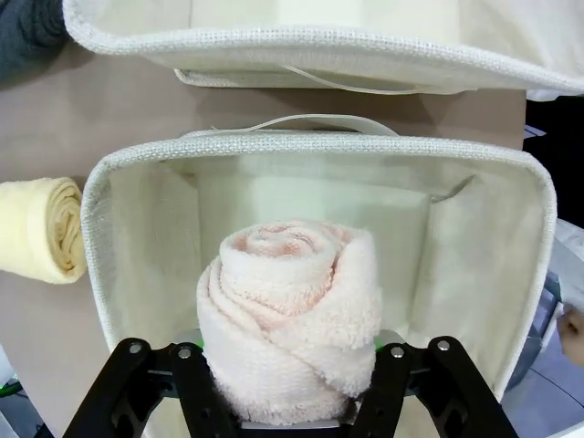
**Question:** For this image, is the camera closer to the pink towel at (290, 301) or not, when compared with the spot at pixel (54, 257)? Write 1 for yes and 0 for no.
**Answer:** 1

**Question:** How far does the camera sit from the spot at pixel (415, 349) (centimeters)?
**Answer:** around 10.2cm

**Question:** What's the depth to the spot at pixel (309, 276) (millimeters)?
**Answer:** around 96mm

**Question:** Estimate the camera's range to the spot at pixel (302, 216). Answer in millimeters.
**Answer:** around 241mm

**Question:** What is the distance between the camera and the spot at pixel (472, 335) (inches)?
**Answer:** around 8.1in

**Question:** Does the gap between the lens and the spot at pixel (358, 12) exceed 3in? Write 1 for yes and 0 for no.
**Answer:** 1

